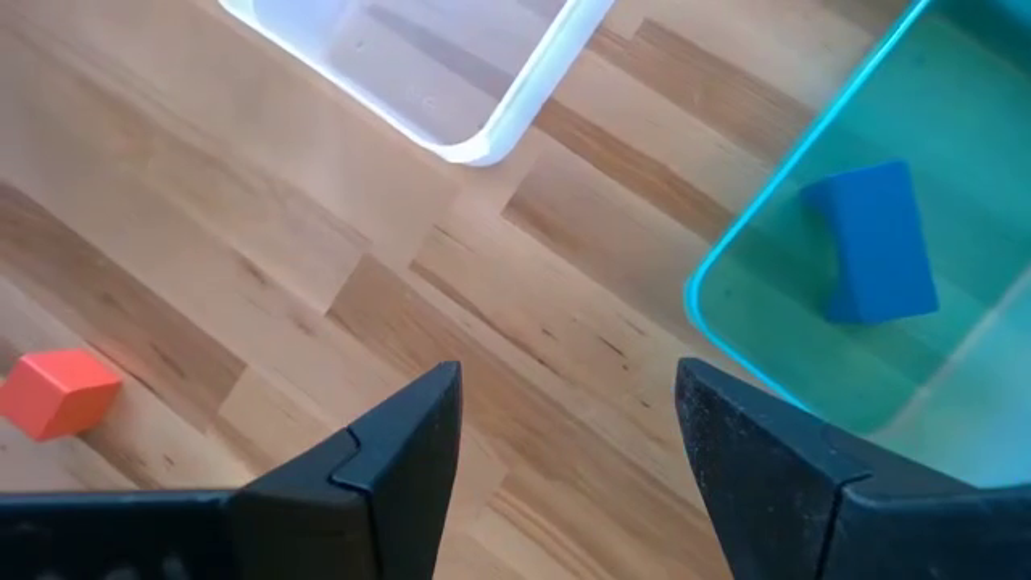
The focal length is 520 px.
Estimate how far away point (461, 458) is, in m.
0.254
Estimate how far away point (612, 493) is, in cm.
24.6
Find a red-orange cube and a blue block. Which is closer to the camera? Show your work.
Red-orange cube: pixel (58, 392), depth ≈ 24.3 cm
Blue block: pixel (864, 200), depth ≈ 20.3 cm
Comparison: 20.3 < 24.3
Closer to the camera: blue block
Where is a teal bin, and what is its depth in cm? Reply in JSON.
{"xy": [919, 381], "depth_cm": 23.3}
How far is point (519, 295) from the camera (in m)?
0.251
